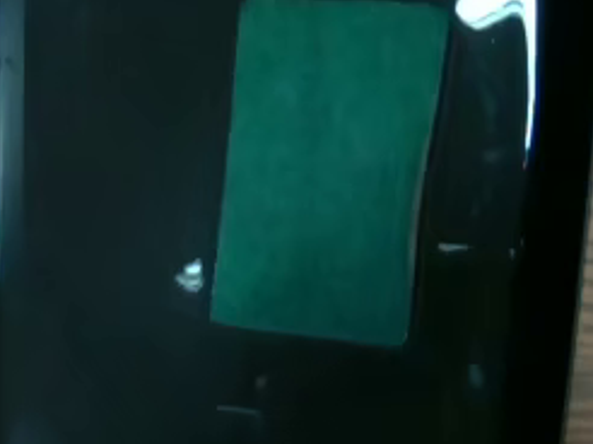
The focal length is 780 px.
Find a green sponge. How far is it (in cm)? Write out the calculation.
Position in the image: (338, 59)
Endpoints: (306, 334), (347, 1)
Apparent span = sqrt((347 - 306)^2 + (334 - 1)^2) = 336 px
True span ≈ 9.0 cm
Distance = focal length * true span / apparent span = 780 * 9.0 / 336 = 20.9 cm
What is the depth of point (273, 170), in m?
0.216
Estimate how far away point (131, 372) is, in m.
0.263
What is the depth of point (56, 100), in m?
0.255
